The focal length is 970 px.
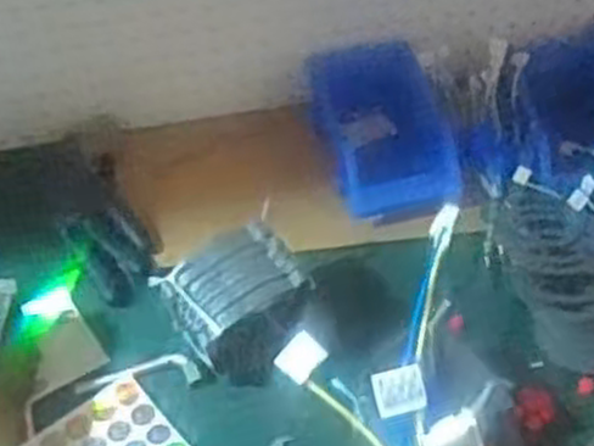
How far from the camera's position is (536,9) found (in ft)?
3.412

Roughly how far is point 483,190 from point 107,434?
0.425 metres

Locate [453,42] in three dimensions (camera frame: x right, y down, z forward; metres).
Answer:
(0.169, -0.194, 1.044)

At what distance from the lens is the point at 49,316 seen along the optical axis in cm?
92.8

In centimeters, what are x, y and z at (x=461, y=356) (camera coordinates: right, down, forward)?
(14.3, 11.5, 81.9)

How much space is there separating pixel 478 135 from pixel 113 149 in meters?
0.372

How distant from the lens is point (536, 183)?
0.955 meters

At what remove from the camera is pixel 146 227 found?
0.978 metres

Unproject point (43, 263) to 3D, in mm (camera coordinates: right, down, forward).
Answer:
(-237, 40, 951)

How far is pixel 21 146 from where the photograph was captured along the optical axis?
3.376 feet

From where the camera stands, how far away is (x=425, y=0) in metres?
1.017

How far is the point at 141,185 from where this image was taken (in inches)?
39.38

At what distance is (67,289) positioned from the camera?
94.3cm

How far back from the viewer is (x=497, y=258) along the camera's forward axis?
92.2 cm

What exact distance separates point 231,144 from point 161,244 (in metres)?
0.141
